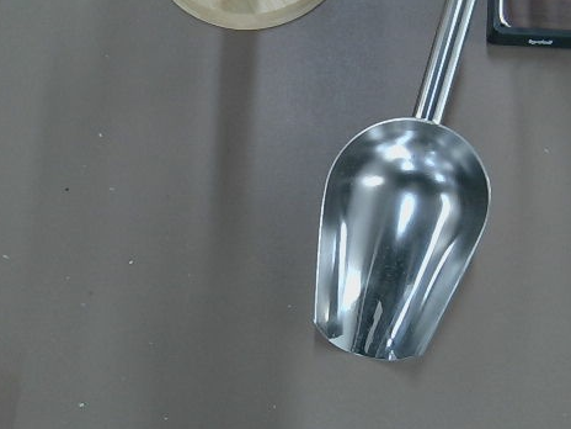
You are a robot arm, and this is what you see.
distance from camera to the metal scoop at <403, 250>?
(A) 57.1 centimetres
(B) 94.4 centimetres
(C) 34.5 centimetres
(C) 34.5 centimetres
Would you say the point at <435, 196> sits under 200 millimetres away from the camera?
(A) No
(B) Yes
(A) No
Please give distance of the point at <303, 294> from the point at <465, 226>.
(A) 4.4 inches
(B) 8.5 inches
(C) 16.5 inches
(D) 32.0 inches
(A) 4.4 inches
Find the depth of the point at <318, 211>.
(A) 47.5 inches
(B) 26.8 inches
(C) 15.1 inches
(C) 15.1 inches
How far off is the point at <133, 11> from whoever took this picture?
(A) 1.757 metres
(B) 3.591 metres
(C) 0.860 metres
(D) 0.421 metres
(D) 0.421 metres
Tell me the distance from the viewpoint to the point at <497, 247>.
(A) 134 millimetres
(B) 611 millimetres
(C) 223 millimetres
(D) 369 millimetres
(D) 369 millimetres
